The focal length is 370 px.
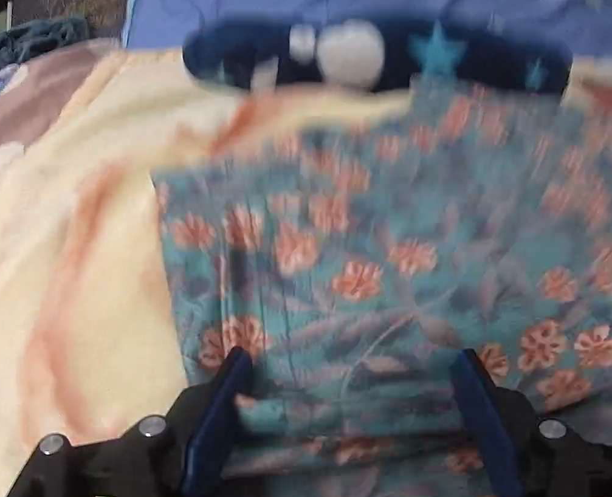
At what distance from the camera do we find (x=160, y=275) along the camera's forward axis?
5.90 inches

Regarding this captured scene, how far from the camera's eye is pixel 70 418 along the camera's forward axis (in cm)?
10.5

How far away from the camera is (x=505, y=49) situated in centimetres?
25.6

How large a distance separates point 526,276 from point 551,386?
5.1cm

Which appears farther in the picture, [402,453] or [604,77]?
[604,77]

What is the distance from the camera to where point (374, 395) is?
102mm

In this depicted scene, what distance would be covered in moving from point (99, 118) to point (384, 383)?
371 mm

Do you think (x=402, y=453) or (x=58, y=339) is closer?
(x=402, y=453)

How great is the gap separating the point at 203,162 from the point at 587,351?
210 mm

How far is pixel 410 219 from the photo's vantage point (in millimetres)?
161

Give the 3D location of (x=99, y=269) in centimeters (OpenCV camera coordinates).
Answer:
(-9.7, 0.9, 15.4)

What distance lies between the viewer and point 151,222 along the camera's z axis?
0.174m

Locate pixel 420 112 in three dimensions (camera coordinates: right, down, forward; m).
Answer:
(0.074, -0.091, 0.225)

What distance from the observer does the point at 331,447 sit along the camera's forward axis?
3.59 inches

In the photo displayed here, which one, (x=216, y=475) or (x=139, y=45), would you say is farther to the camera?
(x=139, y=45)

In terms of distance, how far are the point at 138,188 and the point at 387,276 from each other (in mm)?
144

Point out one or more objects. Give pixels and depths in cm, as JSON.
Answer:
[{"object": "teal floral garment", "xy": [412, 262], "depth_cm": 14.3}]

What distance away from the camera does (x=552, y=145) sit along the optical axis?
0.692 ft
